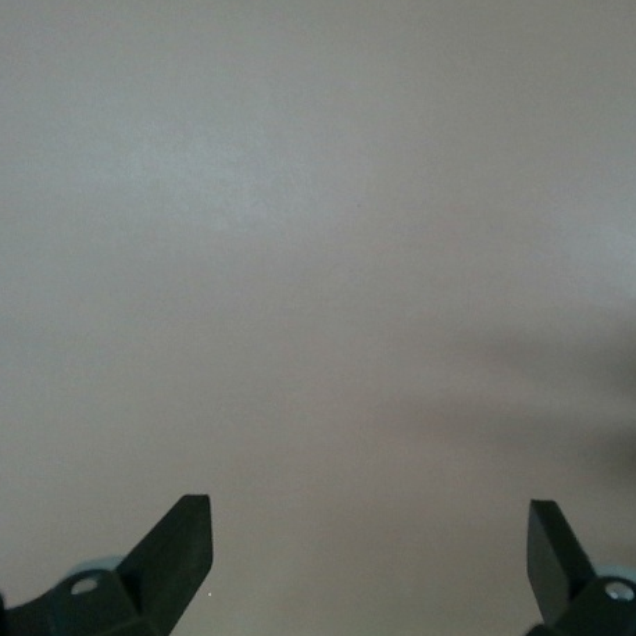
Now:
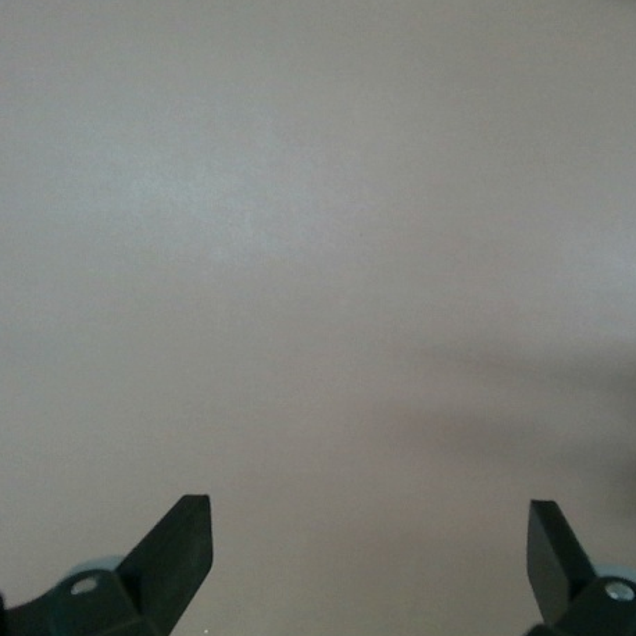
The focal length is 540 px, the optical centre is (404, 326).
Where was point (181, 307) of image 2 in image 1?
[180, 278]
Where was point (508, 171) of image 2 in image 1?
[505, 142]
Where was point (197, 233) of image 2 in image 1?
[196, 204]
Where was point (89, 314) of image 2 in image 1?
[90, 285]
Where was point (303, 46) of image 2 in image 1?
[300, 16]
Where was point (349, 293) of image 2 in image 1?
[347, 264]
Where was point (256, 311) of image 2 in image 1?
[255, 282]
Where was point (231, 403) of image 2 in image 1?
[231, 373]
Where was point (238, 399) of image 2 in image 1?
[237, 369]
